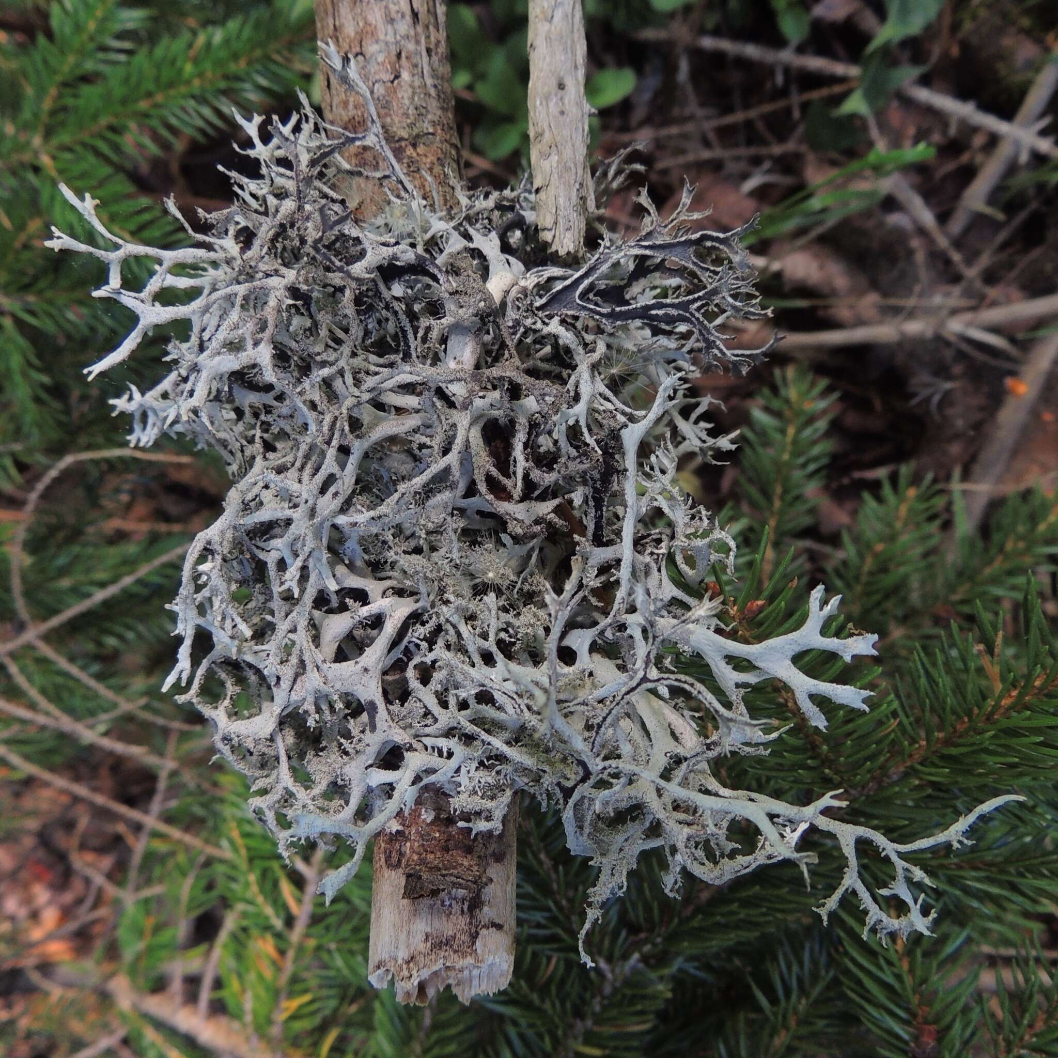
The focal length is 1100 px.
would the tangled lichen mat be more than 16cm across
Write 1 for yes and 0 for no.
0

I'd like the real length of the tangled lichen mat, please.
Around 11.5cm long.

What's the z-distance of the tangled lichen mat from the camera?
It's 12.7cm away.

